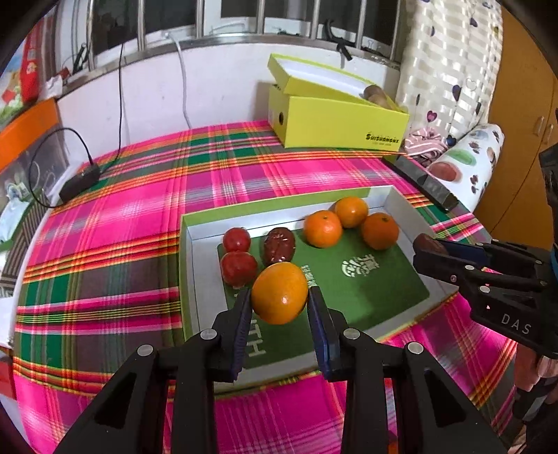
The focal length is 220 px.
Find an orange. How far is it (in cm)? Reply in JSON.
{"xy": [279, 290], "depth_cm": 10.6}
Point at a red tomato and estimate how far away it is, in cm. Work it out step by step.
Location: (237, 237)
Endpoints: (222, 240), (250, 239)
Apparent size = √((250 - 222)² + (240 - 239)²) = 28 px
True size ≈ 2.4 cm
Distance from the camera = focal length · true size / apparent size = 220 · 2.4 / 28 = 18.9 cm
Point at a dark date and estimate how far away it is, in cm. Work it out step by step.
Location: (279, 240)
Endpoints: (263, 246), (295, 246)
Apparent size = 295 - 263 = 32 px
True size ≈ 2.8 cm
Distance from the camera = focal length · true size / apparent size = 220 · 2.8 / 32 = 19.2 cm
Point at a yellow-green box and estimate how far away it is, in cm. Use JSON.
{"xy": [318, 108], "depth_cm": 30.7}
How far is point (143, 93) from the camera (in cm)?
34.6
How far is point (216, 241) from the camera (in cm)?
20.6
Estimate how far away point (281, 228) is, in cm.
19.3
